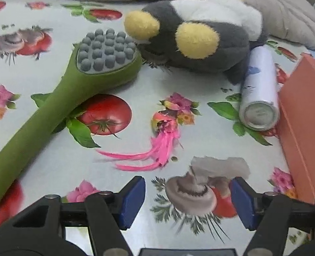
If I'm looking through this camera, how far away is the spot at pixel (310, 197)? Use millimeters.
259 millimeters
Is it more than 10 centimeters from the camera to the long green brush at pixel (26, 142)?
yes
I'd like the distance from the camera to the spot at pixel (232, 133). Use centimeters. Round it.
34 centimeters
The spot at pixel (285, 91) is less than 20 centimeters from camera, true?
no
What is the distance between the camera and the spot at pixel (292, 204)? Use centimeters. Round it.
9 centimeters
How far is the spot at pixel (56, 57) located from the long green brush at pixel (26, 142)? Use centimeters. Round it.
17 centimeters
